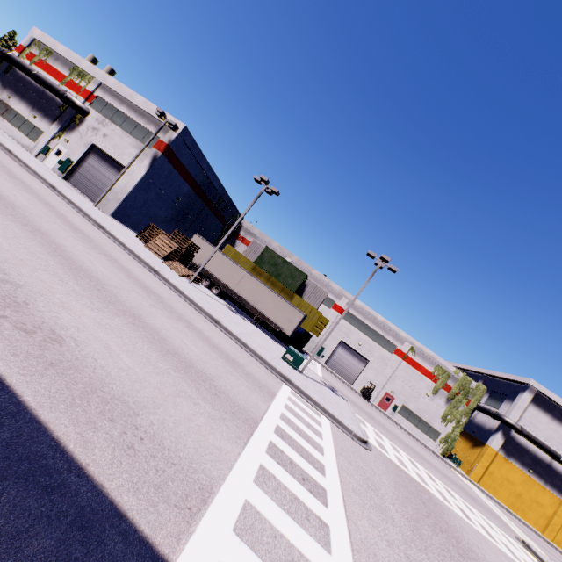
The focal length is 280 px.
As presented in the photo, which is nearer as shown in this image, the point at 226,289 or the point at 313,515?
the point at 313,515

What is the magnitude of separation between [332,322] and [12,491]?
137 ft

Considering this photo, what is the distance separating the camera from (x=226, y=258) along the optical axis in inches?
1206

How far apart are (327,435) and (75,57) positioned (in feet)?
137

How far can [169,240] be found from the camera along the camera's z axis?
23719 millimetres

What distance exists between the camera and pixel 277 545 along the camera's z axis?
445cm

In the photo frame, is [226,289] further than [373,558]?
Yes

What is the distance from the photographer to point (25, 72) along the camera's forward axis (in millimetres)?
28625

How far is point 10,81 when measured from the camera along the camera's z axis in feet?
99.0

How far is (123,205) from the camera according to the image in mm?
26016

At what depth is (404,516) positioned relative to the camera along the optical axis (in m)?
9.34

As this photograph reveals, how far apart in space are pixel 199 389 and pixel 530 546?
2853 cm

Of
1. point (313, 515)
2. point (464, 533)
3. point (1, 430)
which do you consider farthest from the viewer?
point (464, 533)

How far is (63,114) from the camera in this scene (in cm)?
2822

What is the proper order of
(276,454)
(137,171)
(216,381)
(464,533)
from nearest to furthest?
1. (276,454)
2. (216,381)
3. (464,533)
4. (137,171)

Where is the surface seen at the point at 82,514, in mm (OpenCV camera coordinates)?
(-2117, 2492, 3004)

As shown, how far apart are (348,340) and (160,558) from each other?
136ft

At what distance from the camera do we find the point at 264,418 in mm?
8727

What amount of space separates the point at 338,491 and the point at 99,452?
6569 mm

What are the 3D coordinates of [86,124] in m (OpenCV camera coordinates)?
(-19.33, -15.58, 27.92)

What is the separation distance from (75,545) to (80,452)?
1121mm

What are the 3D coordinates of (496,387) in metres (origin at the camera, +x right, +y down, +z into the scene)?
(34.28, 16.97, 44.69)

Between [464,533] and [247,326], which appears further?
[247,326]
